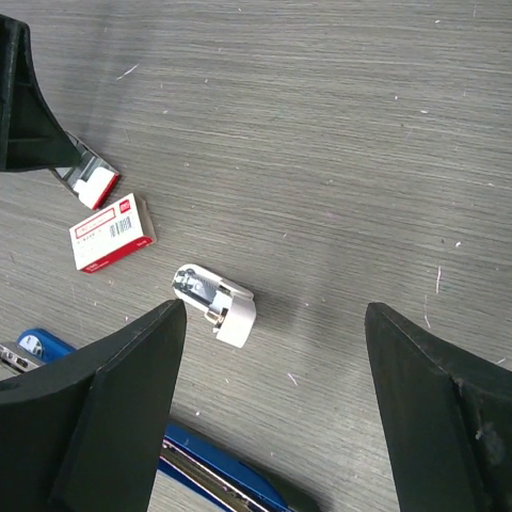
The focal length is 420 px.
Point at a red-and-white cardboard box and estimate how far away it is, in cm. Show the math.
Pixel: (116, 232)
Endpoints: (99, 211), (122, 257)
Size in pixels = √((122 - 99)² + (257 - 211)²) = 51 px
True size ≈ 4.1 cm
Depth = focal length × true size / size in pixels = 420 × 4.1 / 51 = 33.8 cm
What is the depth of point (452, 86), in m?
0.270
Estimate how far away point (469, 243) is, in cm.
25.5
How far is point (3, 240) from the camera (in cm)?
39.0
